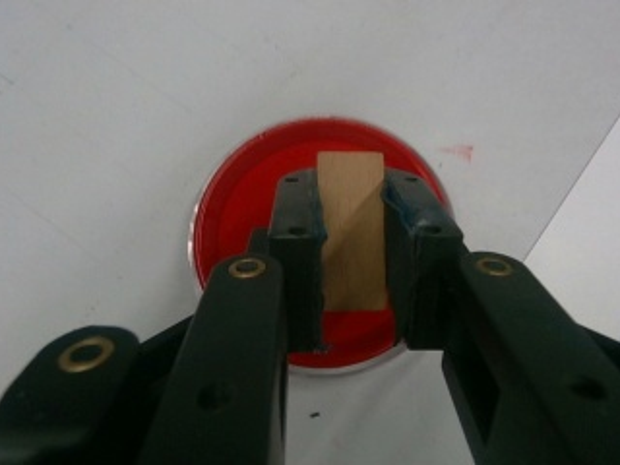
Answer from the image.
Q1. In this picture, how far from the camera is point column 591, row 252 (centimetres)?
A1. Close to 13.3 centimetres.

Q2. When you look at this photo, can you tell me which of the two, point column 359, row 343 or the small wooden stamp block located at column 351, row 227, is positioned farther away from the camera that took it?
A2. Point column 359, row 343 sits farther back.

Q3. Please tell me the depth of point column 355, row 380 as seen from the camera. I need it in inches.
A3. Approximately 5.0 inches.

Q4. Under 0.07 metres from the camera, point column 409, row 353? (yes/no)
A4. No

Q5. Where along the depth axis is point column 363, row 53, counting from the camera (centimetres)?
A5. About 15.4 centimetres from the camera.

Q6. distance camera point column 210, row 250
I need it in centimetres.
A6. 12.4 centimetres or so.

